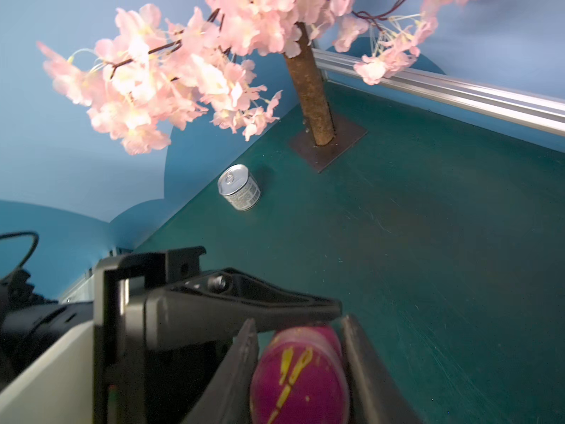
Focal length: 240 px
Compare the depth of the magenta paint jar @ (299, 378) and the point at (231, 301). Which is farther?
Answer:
I think the point at (231, 301).
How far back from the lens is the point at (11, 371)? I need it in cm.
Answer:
12.2 centimetres from the camera.
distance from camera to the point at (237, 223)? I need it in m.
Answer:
Maybe 0.530 metres.
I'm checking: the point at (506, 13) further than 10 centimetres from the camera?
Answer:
Yes.
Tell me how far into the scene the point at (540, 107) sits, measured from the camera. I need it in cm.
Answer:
Its depth is about 31.7 centimetres.
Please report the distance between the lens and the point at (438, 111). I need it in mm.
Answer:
Its depth is about 461 millimetres.
